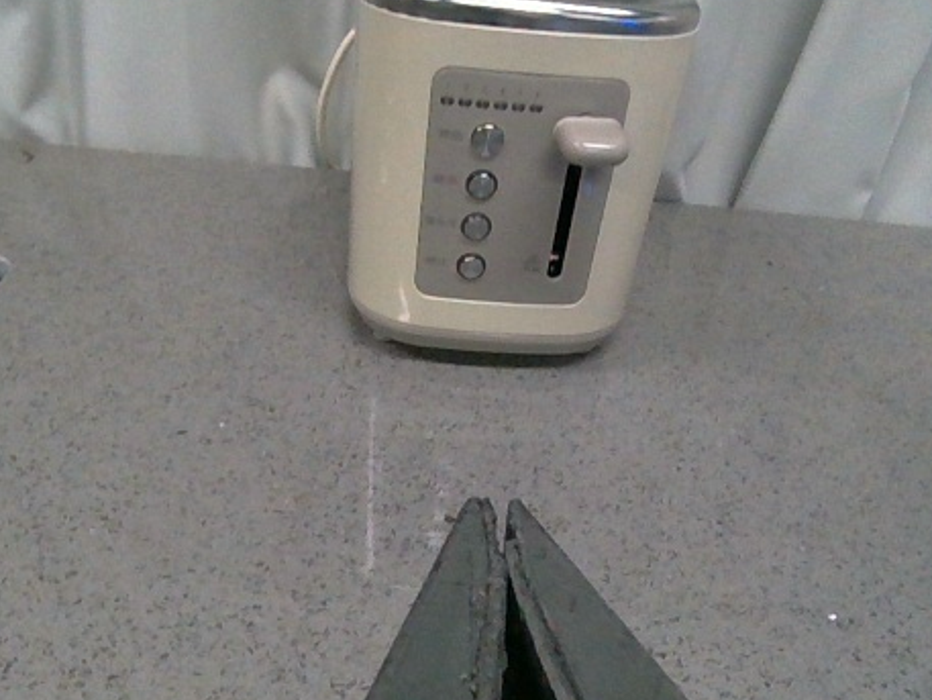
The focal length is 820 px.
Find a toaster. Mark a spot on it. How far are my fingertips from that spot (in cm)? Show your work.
Where the fingertips would meet: pixel (489, 525), depth: about 10.2 cm
Toaster: pixel (523, 47), depth: about 33.6 cm
Forward = object depth - fingertip depth = 33.6 - 10.2 = 23.4 cm
Right of the fingertips: about 3.8 cm
Down from the fingertips: about -15.5 cm
Total distance = sqrt(forward^2 + right^2 + down^2) = sqrt(23.4^2 + 3.8^2 + (-15.5)^2) = 28.3 cm
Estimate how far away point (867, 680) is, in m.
0.294
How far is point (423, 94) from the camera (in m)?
0.349
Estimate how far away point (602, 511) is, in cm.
35.6
